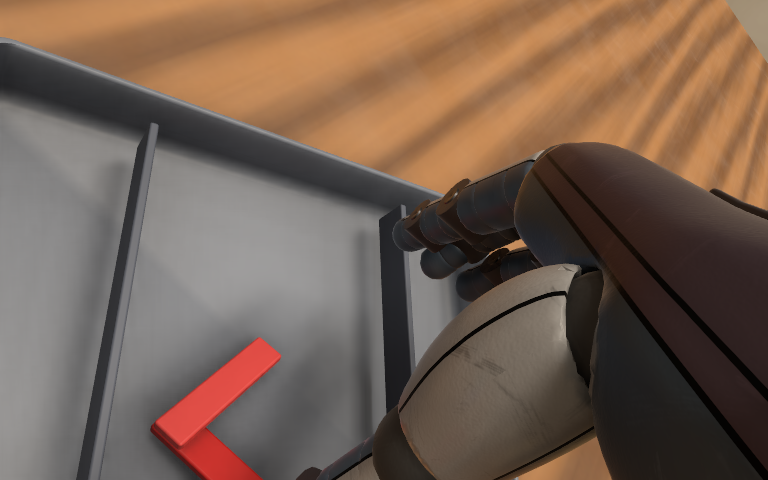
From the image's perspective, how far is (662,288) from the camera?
6.4cm

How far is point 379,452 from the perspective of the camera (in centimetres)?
9.3

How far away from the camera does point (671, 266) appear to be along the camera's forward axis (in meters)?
0.065

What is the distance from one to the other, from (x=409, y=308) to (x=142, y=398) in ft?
0.346

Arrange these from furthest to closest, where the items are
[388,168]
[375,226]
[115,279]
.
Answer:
[388,168]
[375,226]
[115,279]

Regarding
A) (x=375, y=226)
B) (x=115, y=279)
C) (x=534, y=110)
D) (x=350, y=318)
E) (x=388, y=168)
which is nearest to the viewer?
(x=115, y=279)

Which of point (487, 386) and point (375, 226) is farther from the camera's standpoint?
point (375, 226)

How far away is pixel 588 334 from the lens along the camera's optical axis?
0.073 m

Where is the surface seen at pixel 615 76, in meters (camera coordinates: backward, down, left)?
(-0.551, -0.161, -0.228)

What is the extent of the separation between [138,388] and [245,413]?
3.9 cm

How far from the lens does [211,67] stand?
25.9 centimetres

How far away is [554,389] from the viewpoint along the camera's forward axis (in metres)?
0.073

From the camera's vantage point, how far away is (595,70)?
0.527 m

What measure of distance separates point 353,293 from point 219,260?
0.063 meters

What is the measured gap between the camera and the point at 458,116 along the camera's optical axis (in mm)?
363

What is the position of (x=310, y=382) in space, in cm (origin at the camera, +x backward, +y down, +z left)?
(-22.5, 5.7, 3.0)

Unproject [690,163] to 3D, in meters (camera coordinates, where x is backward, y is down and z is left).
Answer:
(-0.584, -0.080, -0.320)

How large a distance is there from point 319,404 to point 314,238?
0.240ft

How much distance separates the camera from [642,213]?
7.7 cm

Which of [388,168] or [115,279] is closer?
[115,279]

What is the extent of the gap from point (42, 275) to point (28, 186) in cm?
3.2

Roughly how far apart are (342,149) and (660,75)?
1.640 ft

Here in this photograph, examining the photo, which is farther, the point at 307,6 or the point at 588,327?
the point at 307,6
